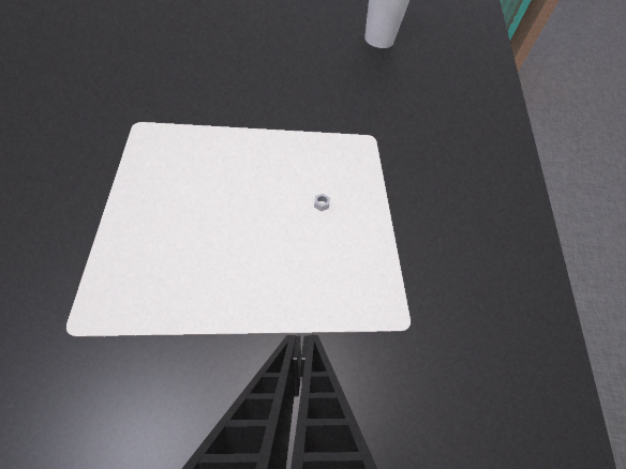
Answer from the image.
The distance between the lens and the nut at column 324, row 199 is 0.423 metres.
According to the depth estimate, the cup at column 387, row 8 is 0.563 metres from the camera.
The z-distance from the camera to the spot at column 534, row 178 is 0.482 metres.
